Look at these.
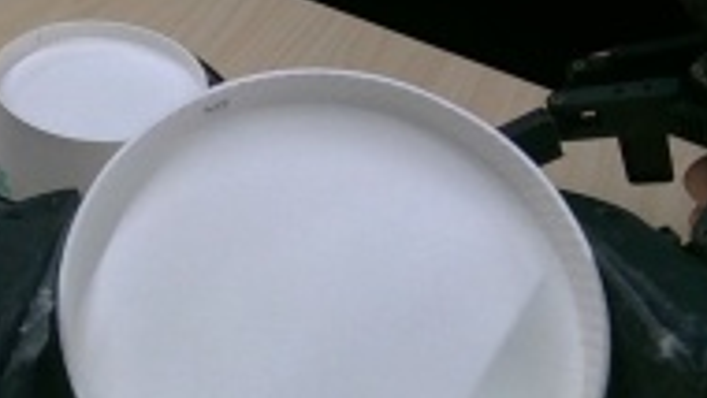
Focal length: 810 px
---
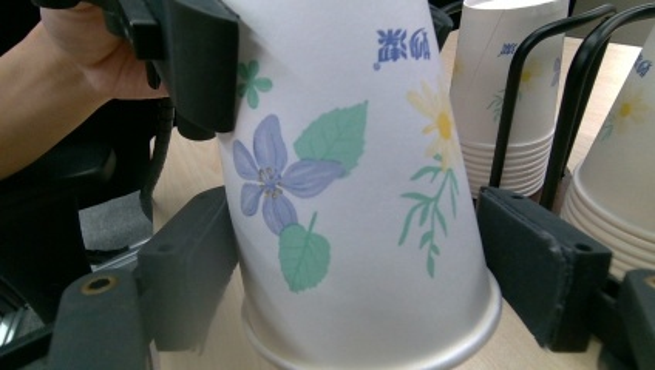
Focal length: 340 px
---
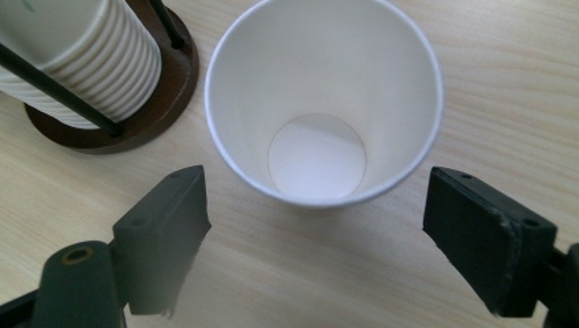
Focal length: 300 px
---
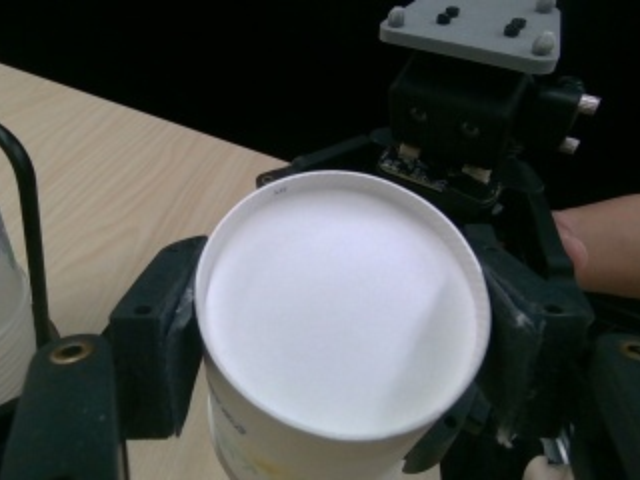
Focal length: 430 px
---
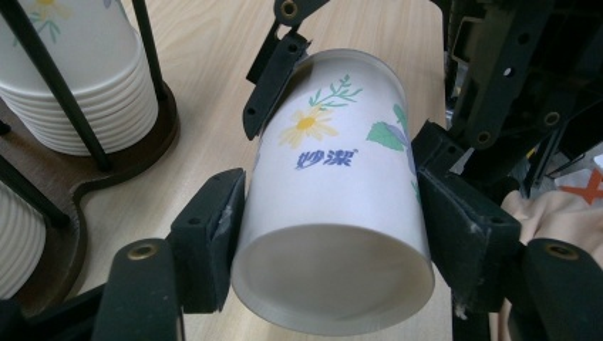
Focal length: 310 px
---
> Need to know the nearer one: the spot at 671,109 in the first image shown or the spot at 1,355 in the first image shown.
the spot at 1,355 in the first image shown
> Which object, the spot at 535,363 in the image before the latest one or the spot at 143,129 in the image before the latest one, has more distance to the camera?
the spot at 143,129 in the image before the latest one
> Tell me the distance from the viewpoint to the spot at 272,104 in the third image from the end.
14.5 centimetres
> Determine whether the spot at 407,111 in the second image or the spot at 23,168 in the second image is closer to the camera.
the spot at 407,111 in the second image
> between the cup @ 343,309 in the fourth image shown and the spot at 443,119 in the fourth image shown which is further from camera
the spot at 443,119 in the fourth image shown
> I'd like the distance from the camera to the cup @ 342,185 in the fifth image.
6.5 centimetres
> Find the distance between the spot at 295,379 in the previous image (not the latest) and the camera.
7.5 centimetres
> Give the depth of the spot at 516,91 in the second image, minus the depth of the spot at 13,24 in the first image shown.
-27.7 centimetres
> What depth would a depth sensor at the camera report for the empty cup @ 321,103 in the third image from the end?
16.1 centimetres
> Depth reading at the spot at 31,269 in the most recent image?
14.7 centimetres
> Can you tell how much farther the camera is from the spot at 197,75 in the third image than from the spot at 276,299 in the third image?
3.8 centimetres
